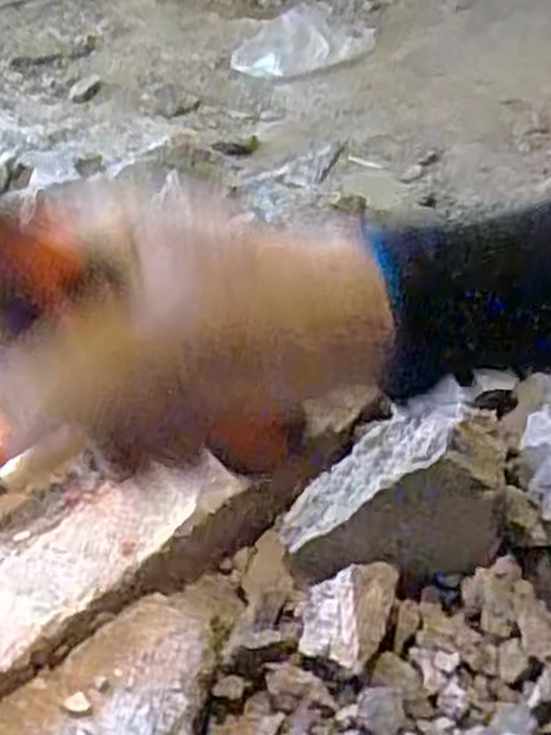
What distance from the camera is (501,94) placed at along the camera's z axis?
57.59 inches

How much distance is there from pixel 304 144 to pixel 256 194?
323 mm

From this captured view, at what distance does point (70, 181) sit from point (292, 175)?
0.277 meters

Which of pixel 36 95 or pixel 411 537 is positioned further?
pixel 36 95

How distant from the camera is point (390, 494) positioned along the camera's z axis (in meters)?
0.756

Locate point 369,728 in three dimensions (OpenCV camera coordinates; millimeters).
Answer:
(73, 282, 724)

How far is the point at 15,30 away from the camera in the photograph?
6.542 ft

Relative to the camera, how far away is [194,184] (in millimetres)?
1140

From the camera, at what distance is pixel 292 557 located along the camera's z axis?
2.695ft

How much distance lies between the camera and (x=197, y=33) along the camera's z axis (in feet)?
6.123

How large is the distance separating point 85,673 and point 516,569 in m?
0.365

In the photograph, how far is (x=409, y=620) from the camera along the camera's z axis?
0.780 meters

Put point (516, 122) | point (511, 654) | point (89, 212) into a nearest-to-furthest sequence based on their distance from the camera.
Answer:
point (511, 654), point (89, 212), point (516, 122)

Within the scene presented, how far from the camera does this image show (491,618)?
2.484 feet

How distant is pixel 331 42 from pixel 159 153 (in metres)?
0.691

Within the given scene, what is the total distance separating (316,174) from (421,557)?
486 mm

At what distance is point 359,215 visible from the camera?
101.4 cm

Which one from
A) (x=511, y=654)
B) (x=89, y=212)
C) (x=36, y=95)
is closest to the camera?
(x=511, y=654)

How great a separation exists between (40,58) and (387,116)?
795 millimetres

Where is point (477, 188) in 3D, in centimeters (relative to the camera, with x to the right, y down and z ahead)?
(28.7, -25.4, 126.7)

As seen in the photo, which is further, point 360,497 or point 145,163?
point 145,163

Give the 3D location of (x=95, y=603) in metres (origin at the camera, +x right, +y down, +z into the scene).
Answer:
(-0.154, 0.202, 0.776)
